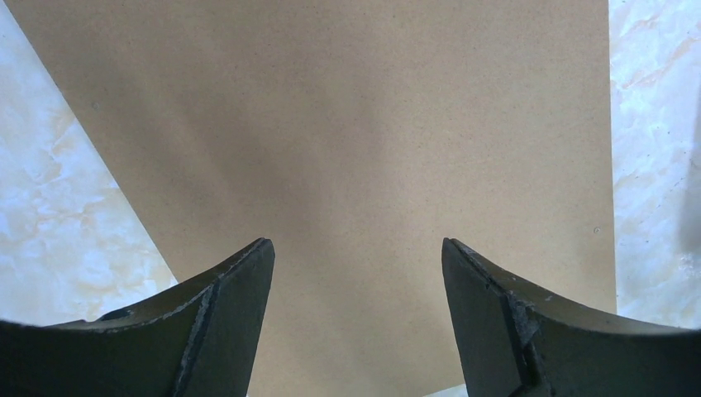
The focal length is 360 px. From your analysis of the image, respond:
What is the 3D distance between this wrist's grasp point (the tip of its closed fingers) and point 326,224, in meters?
0.091

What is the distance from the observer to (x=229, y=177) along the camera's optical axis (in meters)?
0.219

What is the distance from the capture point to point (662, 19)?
212mm

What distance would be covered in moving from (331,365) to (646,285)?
0.868 ft

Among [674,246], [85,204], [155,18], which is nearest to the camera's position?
[155,18]

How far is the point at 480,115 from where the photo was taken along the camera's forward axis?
22.1 cm

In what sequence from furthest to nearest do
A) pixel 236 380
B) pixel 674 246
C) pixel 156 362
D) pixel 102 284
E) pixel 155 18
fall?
1. pixel 674 246
2. pixel 102 284
3. pixel 155 18
4. pixel 236 380
5. pixel 156 362

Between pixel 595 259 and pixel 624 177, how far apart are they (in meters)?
0.066

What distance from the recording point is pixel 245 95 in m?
0.203

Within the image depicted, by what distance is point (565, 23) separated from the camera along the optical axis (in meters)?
0.207

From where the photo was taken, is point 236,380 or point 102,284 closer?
point 236,380

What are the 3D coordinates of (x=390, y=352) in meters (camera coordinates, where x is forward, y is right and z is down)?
(0.285, 0.027, 0.123)

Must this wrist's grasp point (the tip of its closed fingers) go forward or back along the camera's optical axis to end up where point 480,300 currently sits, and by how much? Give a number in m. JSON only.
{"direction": "back", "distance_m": 0.048}

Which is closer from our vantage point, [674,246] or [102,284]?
[102,284]

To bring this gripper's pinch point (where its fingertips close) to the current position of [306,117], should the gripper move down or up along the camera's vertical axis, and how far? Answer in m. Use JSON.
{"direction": "up", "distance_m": 0.067}

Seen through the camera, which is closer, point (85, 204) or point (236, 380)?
point (236, 380)

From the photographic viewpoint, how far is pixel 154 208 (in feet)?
0.727

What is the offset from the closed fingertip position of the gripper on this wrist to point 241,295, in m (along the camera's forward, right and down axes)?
(-0.041, -0.035, 0.010)

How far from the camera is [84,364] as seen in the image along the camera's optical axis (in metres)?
0.050

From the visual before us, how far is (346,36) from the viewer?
197 millimetres

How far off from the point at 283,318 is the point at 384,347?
0.085 meters

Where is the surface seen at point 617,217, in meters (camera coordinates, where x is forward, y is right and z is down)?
(0.261, 0.193, 0.014)

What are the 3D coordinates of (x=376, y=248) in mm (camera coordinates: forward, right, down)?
(248, 14, 35)

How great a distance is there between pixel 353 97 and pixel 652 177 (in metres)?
0.222

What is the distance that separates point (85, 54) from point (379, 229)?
0.194m

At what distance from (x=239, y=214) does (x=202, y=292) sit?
14.7cm

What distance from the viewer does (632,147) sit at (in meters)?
0.241
